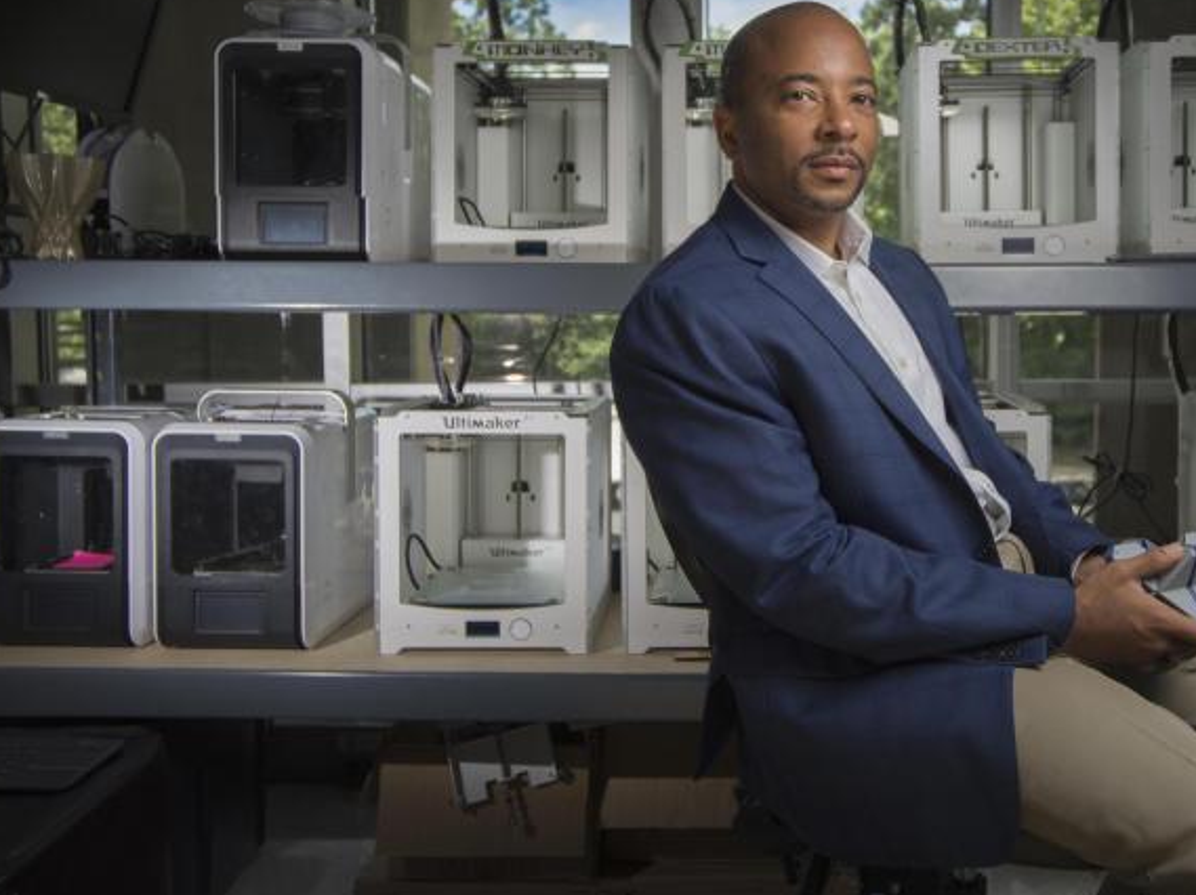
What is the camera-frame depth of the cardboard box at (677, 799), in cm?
210.2
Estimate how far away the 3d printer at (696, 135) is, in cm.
206.8
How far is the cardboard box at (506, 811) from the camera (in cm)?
205.9
